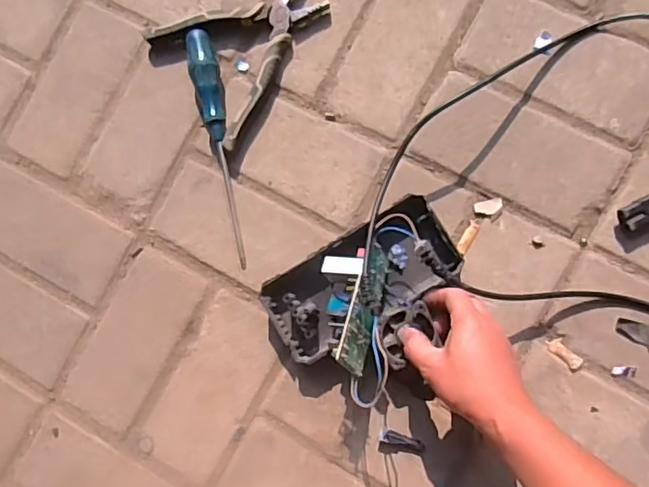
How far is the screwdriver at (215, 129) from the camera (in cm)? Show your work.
Edge pixels: (195, 28), (246, 269)
Actual size across the view ≈ 25.1 cm
Apparent size = sqrt((246 - 195)^2 + (269 - 28)^2) = 246 px
Focal length ≈ 570 px
Distance = focal length * actual size / apparent size = 570 * 25.1 / 246 = 58.2 cm
